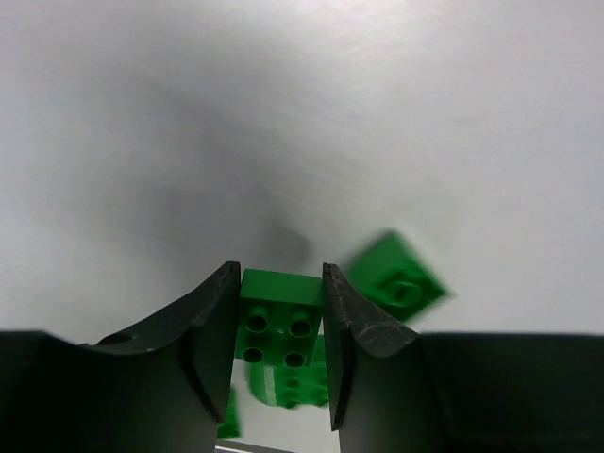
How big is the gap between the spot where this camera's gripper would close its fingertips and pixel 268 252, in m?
0.017

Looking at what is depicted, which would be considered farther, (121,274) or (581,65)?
(121,274)

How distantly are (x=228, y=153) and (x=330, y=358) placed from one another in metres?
0.083

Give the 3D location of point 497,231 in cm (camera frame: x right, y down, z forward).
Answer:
(9.2, 0.1, 16.6)

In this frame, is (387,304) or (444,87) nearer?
(444,87)

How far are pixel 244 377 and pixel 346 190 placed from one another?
120mm

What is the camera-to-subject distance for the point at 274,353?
0.143 metres

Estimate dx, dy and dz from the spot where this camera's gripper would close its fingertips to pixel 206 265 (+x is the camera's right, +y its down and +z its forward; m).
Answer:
(-0.034, -0.001, 0.016)

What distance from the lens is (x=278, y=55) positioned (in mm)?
125

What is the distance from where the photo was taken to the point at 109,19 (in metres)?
0.117

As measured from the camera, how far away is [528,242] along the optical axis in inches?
6.68

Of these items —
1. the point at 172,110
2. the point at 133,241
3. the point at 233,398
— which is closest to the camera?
the point at 172,110

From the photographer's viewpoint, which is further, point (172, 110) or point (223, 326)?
point (172, 110)

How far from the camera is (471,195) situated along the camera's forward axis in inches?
6.16

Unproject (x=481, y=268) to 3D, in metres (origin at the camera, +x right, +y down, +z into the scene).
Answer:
(0.089, 0.018, 0.176)

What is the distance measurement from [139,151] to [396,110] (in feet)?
0.319

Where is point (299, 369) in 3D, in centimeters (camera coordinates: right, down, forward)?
(0.2, 6.5, 17.4)

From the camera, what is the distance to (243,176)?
0.479 feet

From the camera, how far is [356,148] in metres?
0.143

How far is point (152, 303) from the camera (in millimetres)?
174

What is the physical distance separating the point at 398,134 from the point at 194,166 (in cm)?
7.9

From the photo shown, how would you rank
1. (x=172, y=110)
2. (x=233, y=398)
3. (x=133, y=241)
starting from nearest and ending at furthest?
(x=172, y=110), (x=133, y=241), (x=233, y=398)

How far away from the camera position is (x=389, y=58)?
0.128m

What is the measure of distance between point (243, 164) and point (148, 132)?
3.6 centimetres

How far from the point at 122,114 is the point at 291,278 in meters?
0.086

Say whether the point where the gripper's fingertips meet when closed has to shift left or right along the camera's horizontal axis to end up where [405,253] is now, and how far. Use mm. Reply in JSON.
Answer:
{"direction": "right", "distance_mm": 51}

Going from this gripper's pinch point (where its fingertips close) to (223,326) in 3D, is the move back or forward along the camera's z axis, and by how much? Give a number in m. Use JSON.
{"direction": "back", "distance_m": 0.041}
